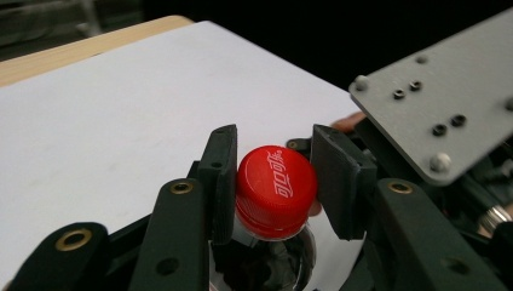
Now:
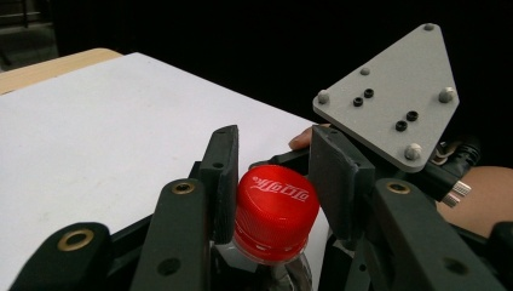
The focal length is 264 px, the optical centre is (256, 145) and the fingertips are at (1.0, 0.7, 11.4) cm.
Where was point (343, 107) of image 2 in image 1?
[380, 98]
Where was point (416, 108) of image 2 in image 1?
[468, 112]
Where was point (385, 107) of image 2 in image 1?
[430, 105]
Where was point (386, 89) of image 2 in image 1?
[440, 83]
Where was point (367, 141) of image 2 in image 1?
[394, 141]
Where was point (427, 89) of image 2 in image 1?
[494, 90]
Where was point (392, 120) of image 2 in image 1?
[432, 122]
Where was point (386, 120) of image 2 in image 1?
[425, 121]
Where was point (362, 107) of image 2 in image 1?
[402, 101]
